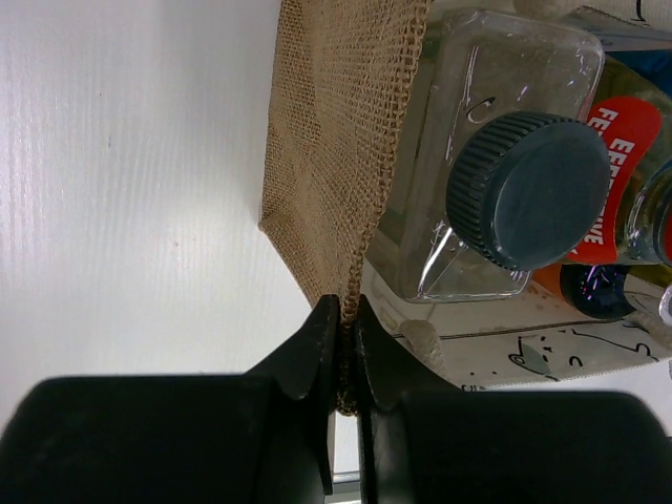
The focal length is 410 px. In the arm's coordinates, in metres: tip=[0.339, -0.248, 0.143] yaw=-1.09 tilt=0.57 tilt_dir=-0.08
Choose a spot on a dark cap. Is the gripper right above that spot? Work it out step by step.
Dark cap: at (528, 183)
Where the gripper would land: (282, 210)
Error right in the image ≈ 0.022 m
Error up in the image ≈ 0.056 m
Image right, in the arm's axes = (cos(yaw), sin(yaw)) = (cos(-1.09), sin(-1.09)) = (0.462, -0.887)
Image up, in the arm's axes = (-sin(yaw), cos(yaw)) = (0.887, 0.462)
Move = error right × image right + error up × image up = 0.022 × (0.462, -0.887) + 0.056 × (0.887, 0.462) = (0.060, 0.006) m
Goal = tip + move = (0.339, -0.248) + (0.060, 0.006) = (0.399, -0.242) m
Length of the move = √(0.060² + 0.006²) = 0.060 m
Lined up (within 0.02 m)? 0.060 ≥ 0.02, so no
